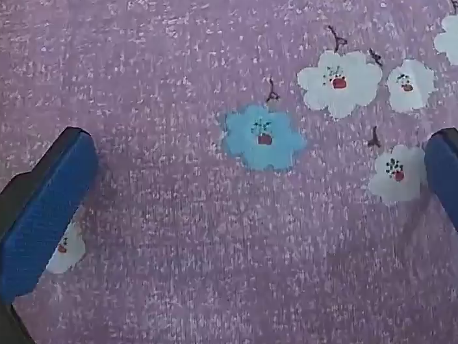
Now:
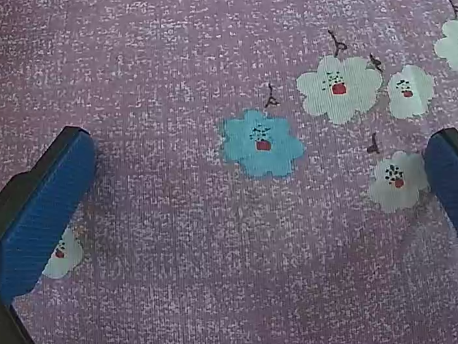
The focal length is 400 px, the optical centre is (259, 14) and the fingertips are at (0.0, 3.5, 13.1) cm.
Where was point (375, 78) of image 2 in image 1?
[375, 72]
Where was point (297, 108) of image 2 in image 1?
[298, 102]
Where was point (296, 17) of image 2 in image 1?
[297, 12]
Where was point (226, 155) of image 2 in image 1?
[228, 149]
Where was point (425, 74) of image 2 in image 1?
[425, 68]
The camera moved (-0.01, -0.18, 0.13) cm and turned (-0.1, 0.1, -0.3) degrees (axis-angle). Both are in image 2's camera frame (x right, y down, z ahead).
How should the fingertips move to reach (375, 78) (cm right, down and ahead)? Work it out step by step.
In image 1: (375, 72)
Lens distortion: small
With the camera's turn undone = (375, 72) rotated by (0.1, -0.1, 0.3) degrees = (374, 72)
Disparity in y = 72 − 78 = -6 px, too small to triangulate
Depth ≈ 12.3 cm
Right of the camera = (x − centre x) × depth / focal length = (375 − 259) × 12.3 / 400 = 3.6 cm
Down from the camera = (y − centre y) × depth / focal length = (78 − 14) × 12.3 / 400 = 2.0 cm
From the fingertips = (right, down, depth) − fingertips = (3.6, 2.0, 12.3) − (0.0, 3.5, 13.1) = (3.6, -1.5, -0.8) cm
Between the fingers? maybe
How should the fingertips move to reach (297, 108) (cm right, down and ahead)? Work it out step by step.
In image 1: (298, 102)
Lens distortion: small
With the camera's turn undone = (298, 102) rotated by (0.1, -0.1, 0.3) degrees = (297, 101)
Disparity in y = 101 − 108 = -7 px, too small to triangulate
Depth ≈ 11.9 cm
Right of the camera = (x − centre x) × depth / focal length = (297 − 259) × 11.9 / 400 = 1.1 cm
Down from the camera = (y − centre y) × depth / focal length = (108 − 14) × 11.9 / 400 = 2.8 cm
From the fingertips = (right, down, depth) − fingertips = (1.1, 2.8, 11.9) − (0.0, 3.5, 13.1) = (1.1, -0.7, -1.2) cm
Between the fingers? yes
